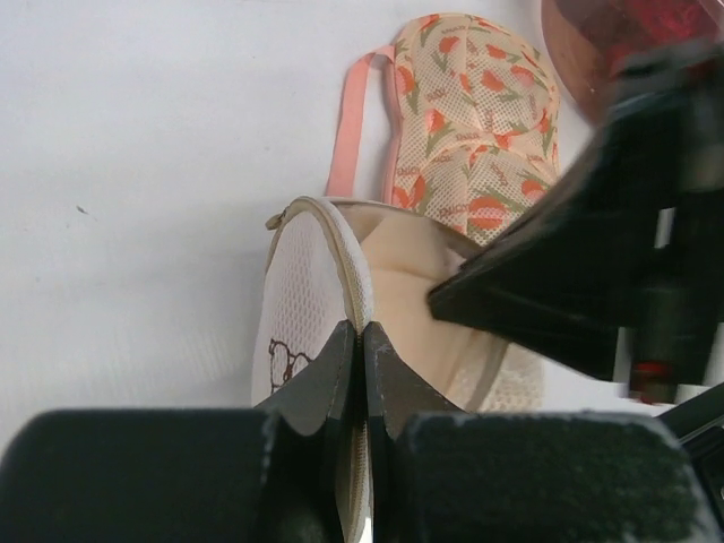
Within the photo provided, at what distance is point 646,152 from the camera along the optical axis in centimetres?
11.1

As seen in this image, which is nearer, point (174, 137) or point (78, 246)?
point (78, 246)

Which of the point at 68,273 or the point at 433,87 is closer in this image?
the point at 68,273

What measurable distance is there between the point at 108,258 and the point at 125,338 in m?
0.05

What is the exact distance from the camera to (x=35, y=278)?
0.874 feet

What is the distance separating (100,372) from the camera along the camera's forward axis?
0.27 m

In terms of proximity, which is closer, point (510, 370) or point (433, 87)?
point (510, 370)

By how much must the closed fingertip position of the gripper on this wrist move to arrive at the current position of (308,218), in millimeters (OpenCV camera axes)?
(-22, -42, 34)

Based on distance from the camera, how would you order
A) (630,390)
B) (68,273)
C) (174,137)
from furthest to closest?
(174,137) → (68,273) → (630,390)

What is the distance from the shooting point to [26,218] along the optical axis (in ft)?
0.90

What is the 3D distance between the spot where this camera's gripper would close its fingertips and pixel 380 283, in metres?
0.04

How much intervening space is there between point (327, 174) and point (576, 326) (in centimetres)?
24.4

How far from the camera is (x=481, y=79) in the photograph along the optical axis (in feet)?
1.25

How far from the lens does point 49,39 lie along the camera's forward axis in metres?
0.31

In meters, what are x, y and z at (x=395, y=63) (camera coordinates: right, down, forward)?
(0.027, -0.190, 0.391)

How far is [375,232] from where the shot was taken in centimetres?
18.9

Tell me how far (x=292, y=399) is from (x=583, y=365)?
122 mm

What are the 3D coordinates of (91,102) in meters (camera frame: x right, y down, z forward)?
(-0.190, -0.122, 0.305)

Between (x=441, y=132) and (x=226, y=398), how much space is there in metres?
0.27

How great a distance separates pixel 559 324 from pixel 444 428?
148 mm

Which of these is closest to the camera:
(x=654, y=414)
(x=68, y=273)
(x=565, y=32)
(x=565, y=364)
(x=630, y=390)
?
(x=630, y=390)

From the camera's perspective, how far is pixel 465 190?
0.34 metres

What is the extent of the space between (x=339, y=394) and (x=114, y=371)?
23.6cm

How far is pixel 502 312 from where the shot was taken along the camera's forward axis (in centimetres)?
17.7

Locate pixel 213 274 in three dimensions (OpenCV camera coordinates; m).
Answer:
(-0.104, -0.003, 0.304)

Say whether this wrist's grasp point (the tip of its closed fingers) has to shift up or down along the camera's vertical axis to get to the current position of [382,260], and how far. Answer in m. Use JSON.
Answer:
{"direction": "up", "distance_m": 0.025}

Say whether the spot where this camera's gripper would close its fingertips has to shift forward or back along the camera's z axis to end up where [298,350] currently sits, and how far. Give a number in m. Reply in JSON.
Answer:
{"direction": "forward", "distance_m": 0.021}
